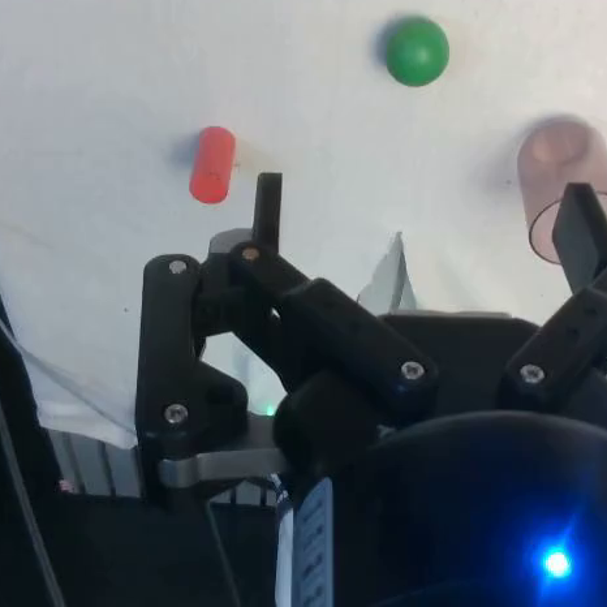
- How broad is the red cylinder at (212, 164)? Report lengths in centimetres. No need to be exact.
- 3 centimetres
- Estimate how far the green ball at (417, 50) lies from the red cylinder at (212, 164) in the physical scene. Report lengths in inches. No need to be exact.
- 7 inches
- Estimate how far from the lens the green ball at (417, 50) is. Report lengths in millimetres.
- 518 millimetres
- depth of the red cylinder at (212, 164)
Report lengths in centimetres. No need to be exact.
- 58 centimetres
